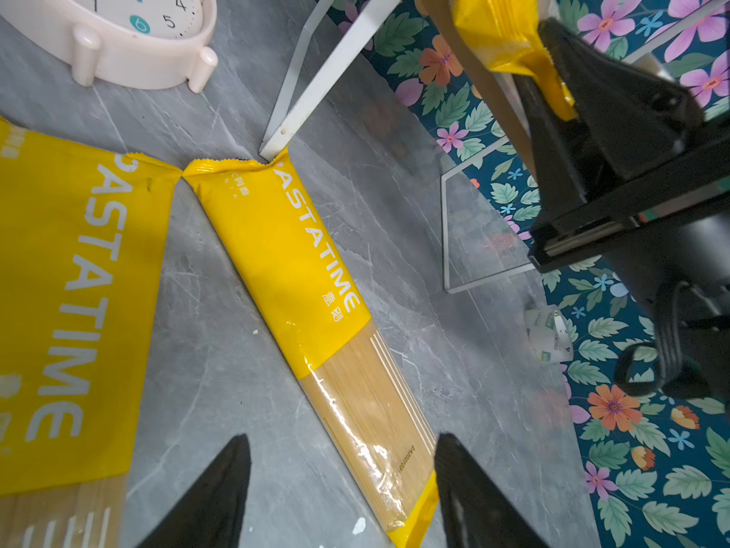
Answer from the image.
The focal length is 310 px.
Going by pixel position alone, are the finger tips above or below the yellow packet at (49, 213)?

In the photo, the finger tips are below the yellow packet at (49, 213).

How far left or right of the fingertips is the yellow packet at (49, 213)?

The horizontal offset in the image from the tool tip to the yellow packet at (49, 213) is 127 millimetres left.

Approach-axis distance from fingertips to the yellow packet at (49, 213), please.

Depth-wise, along the approach, the yellow packet at (49, 213) lies in front of the fingers by 70 millimetres.

